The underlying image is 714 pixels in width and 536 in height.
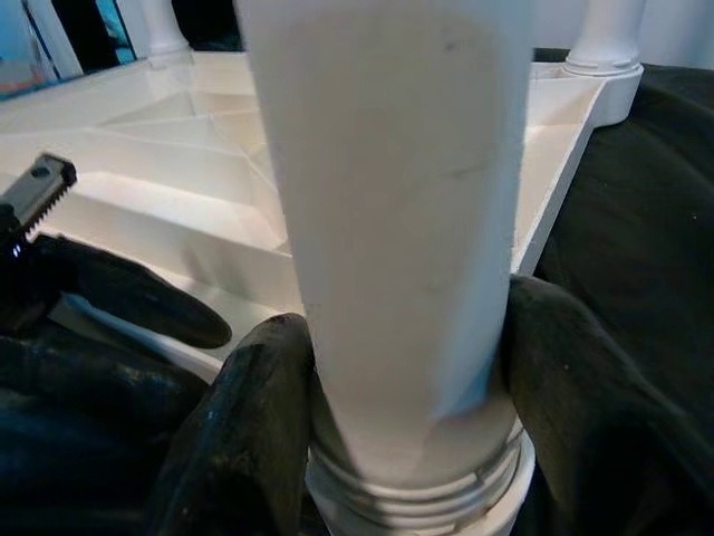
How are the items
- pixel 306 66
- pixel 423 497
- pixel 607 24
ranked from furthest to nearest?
pixel 607 24
pixel 423 497
pixel 306 66

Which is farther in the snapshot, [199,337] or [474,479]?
[199,337]

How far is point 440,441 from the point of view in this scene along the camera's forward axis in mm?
78

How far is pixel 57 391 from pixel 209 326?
49 millimetres

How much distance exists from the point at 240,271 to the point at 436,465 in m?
0.148

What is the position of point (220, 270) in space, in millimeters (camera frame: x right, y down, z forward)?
(-65, 4, 215)

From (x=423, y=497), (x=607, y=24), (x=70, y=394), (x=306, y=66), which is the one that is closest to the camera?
(x=306, y=66)

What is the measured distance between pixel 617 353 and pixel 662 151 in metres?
0.345

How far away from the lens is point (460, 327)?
6.6 cm

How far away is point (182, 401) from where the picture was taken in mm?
129

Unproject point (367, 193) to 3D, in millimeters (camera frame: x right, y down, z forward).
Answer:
(1, -9, 58)

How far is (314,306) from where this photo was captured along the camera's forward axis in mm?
69

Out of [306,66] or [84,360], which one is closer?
[306,66]

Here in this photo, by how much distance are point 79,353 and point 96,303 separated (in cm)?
3.3

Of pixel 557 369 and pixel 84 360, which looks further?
pixel 84 360

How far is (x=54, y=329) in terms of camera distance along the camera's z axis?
135 mm

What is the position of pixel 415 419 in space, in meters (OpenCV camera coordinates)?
(0.010, 0.026, 0.075)

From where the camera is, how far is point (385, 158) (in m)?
0.056

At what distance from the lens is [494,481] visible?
0.277 feet

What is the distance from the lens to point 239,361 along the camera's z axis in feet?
0.234

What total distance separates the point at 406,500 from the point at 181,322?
0.105 meters

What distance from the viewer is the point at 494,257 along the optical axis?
0.063m

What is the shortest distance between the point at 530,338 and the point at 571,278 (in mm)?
168
